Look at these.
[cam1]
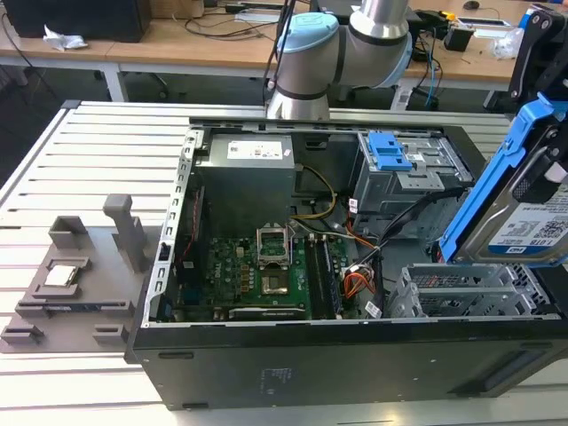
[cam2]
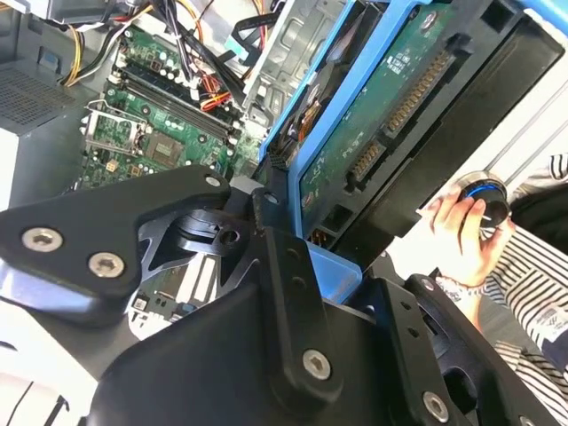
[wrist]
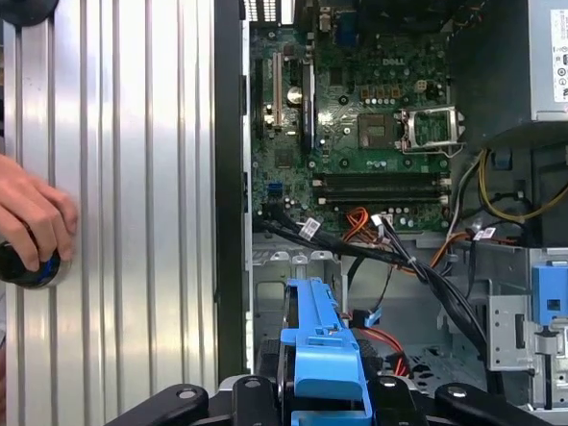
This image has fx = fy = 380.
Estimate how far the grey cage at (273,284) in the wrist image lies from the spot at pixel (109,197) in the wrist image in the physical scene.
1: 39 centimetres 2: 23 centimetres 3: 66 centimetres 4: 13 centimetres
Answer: 2
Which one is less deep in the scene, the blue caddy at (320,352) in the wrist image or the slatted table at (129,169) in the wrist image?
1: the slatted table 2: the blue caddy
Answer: 2
